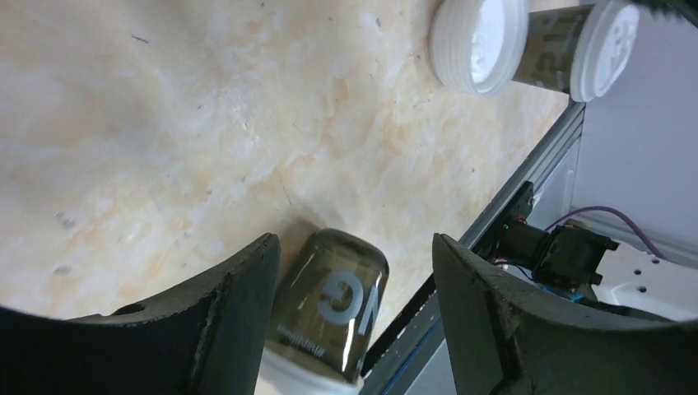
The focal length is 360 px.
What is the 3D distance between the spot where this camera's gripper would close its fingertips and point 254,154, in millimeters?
106

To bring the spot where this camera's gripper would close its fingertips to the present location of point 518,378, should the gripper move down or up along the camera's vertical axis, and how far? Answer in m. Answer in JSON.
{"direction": "down", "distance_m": 0.018}

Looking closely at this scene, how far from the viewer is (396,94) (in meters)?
0.293

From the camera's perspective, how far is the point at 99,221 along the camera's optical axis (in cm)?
17.5

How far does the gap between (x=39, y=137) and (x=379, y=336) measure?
356 mm

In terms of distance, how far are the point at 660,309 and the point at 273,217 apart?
16.19 inches

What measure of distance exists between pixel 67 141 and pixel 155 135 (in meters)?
0.036

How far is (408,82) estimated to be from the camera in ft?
0.982

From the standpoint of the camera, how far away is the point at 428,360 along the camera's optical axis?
516 mm

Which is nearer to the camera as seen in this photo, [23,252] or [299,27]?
[23,252]

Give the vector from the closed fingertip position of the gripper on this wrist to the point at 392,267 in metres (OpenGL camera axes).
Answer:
(0.040, -0.054, -0.228)

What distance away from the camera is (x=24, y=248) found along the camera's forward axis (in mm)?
158

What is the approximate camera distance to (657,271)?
1.260 ft

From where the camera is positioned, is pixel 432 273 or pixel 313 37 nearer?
pixel 313 37

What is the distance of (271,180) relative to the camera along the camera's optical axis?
0.236 metres

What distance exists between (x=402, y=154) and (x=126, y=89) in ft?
0.719

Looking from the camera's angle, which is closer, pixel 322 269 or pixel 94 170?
pixel 94 170

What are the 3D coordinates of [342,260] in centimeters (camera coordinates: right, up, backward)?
(-0.9, -4.2, -23.5)

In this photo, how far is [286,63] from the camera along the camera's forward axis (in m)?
0.216

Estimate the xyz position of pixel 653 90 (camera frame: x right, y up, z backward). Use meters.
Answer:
(0.479, 0.172, -0.563)

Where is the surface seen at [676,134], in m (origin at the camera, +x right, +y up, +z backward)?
(0.533, 0.105, -0.583)

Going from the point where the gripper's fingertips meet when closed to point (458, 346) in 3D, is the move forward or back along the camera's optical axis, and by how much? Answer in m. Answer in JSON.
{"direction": "back", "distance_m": 0.036}

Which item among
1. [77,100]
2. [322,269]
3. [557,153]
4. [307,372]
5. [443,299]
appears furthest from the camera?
[557,153]

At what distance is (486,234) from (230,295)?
474 mm

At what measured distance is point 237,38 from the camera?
0.628ft

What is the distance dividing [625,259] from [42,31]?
1.746 ft

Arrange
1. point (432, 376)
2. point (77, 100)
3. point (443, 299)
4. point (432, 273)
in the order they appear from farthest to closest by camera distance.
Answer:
1. point (432, 376)
2. point (432, 273)
3. point (77, 100)
4. point (443, 299)
